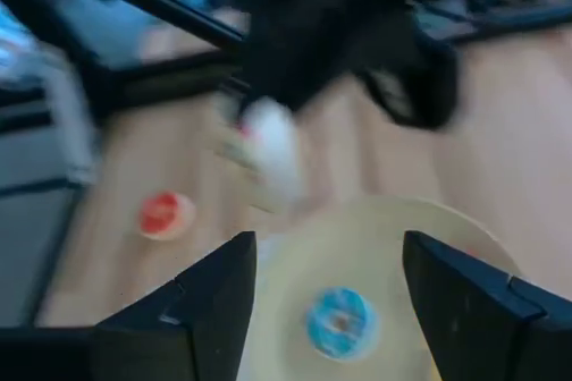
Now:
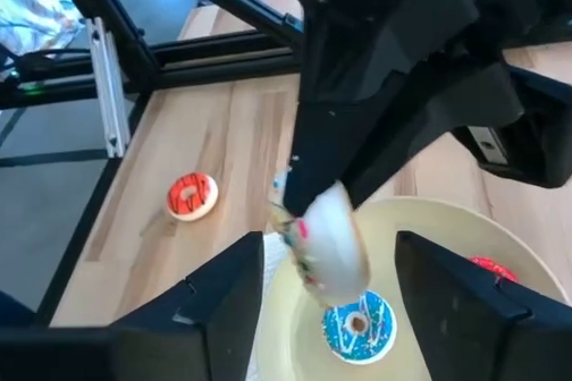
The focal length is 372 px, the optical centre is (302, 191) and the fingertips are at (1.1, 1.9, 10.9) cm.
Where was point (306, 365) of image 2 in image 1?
[293, 368]
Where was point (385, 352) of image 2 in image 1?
[368, 349]
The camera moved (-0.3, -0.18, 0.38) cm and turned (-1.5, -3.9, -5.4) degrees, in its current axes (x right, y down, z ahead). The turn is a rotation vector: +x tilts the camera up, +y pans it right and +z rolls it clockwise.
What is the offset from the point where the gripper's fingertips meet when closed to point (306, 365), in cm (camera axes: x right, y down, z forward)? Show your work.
Match in image 1: (293, 368)
Lens distortion: small
Corrected for the turn = (293, 368) rotated by (1.5, 3.9, 5.4) degrees = (302, 356)
Disparity in y = 356 - 365 = -9 px, too small to triangulate
Estimated depth ≈ 25.4 cm
Right of the camera = (x - centre x) * depth / focal length = (306 - 302) * 25.4 / 372 = 0.3 cm
Down from the camera = (y - centre y) * depth / focal length = (365 - 191) * 25.4 / 372 = 11.9 cm
Offset = (right, down, depth) - fingertips = (0.3, 11.9, 25.4) - (1.1, 1.9, 10.9) = (-0.8, 10.0, 14.5) cm
Would closing now pinch that exact spot? no
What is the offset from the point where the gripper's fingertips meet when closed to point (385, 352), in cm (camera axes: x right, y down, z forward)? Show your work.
Match in image 1: (368, 349)
Lens distortion: small
Corrected for the turn = (368, 349) rotated by (1.5, 3.9, 5.4) degrees = (379, 346)
Disparity in x = 379 - 385 = -6 px, too small to triangulate
Estimated depth ≈ 23.8 cm
Right of the camera = (x - centre x) * depth / focal length = (385 - 302) * 23.8 / 372 = 5.3 cm
Down from the camera = (y - centre y) * depth / focal length = (352 - 191) * 23.8 / 372 = 10.3 cm
Offset = (right, down, depth) - fingertips = (5.3, 10.3, 23.8) - (1.1, 1.9, 10.9) = (4.2, 8.4, 12.9) cm
Would closing now pinch that exact spot? no
